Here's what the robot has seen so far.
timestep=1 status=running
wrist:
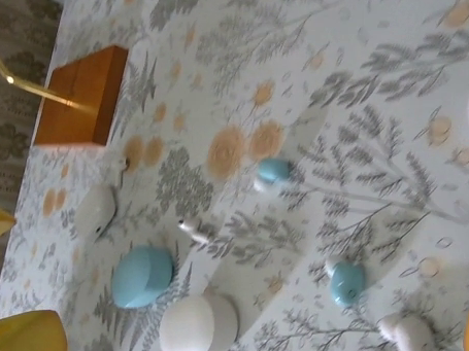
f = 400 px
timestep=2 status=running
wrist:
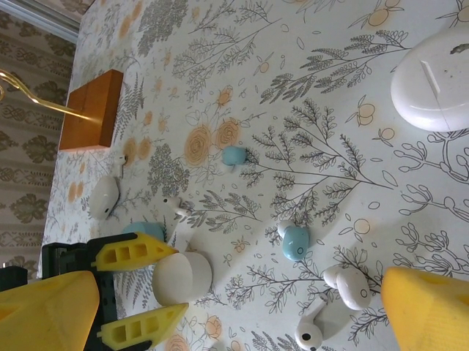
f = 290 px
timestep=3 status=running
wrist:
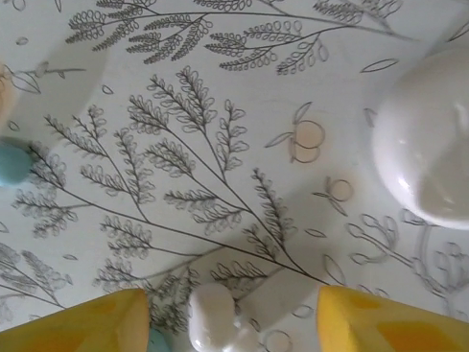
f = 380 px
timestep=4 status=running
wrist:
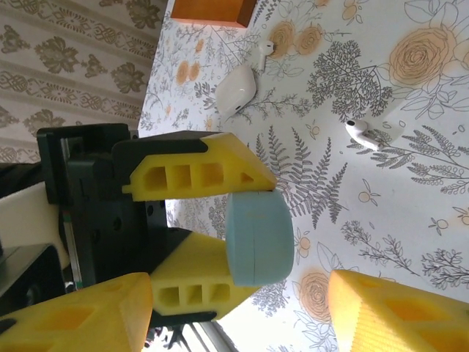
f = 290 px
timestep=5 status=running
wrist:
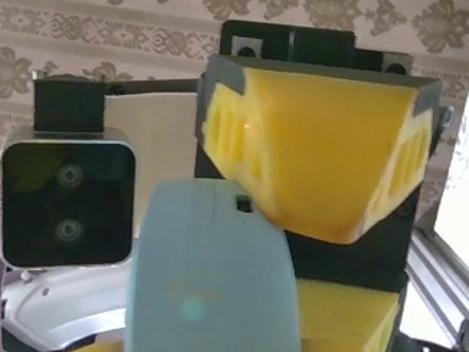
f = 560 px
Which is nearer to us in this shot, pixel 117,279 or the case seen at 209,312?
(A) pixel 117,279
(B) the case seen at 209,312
B
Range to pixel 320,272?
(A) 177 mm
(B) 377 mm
A
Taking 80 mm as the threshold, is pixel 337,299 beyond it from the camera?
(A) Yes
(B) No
A
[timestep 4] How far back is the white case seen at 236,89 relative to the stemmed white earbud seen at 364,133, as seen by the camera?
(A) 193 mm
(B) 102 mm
B
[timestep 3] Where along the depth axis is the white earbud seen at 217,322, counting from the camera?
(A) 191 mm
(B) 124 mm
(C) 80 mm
B
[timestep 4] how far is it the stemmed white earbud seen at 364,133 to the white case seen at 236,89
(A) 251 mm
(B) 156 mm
B
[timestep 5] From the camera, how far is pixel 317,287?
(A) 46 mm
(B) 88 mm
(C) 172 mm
C
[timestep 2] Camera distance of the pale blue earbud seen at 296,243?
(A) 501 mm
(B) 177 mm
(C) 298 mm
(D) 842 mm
B
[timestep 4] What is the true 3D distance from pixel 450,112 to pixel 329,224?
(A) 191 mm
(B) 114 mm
B
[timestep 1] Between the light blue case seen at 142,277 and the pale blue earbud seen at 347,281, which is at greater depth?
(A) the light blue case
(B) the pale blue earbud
A
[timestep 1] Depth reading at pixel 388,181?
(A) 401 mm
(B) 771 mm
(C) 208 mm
C
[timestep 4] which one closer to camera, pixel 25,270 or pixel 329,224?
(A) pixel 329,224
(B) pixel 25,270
B
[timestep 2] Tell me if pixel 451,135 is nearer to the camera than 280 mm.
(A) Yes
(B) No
A
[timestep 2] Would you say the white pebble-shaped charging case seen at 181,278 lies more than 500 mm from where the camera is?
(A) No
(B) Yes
A
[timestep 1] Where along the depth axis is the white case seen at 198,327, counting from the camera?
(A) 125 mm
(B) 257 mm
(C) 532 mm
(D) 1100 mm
B
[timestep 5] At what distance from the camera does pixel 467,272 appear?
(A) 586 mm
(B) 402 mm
A
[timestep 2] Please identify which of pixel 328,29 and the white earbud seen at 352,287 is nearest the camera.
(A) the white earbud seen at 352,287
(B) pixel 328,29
A
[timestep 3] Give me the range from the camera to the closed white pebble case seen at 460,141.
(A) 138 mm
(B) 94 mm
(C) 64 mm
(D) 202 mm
B
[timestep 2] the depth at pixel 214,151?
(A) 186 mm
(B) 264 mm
B
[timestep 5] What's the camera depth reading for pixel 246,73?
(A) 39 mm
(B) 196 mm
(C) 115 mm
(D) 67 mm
C
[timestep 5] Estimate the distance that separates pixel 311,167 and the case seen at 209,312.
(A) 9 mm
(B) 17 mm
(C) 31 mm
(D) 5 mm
C
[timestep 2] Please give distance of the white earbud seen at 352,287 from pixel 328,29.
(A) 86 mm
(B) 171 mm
B
